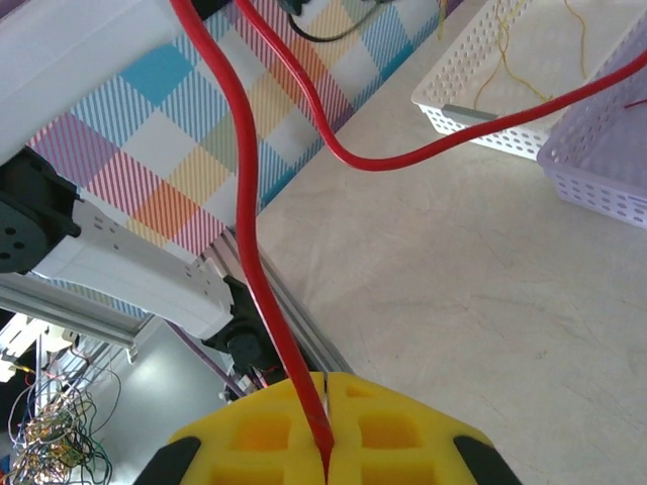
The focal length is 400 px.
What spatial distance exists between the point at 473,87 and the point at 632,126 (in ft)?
0.737

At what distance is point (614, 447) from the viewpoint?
333 mm

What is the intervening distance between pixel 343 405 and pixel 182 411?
64.0 cm

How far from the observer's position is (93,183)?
2.073ft

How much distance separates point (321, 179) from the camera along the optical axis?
0.713 m

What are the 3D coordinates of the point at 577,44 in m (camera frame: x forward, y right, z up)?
(0.544, 0.358, 0.275)

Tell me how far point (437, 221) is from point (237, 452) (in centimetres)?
51.0

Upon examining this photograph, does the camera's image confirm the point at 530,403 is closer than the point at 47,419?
Yes

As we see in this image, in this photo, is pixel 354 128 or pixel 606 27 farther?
pixel 354 128

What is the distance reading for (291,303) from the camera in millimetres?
610

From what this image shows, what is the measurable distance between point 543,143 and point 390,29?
17.48 inches

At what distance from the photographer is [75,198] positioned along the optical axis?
35.1 centimetres

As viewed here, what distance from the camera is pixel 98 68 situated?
0.255 meters

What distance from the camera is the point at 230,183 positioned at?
75.4 centimetres

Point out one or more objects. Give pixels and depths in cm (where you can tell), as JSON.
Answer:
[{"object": "lilac basket", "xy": [595, 184], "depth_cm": 37.2}, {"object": "red cable", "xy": [250, 254]}]

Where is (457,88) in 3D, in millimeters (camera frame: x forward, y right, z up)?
(597, 210, 235)

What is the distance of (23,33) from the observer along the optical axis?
0.770 ft

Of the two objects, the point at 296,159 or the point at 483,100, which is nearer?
the point at 483,100
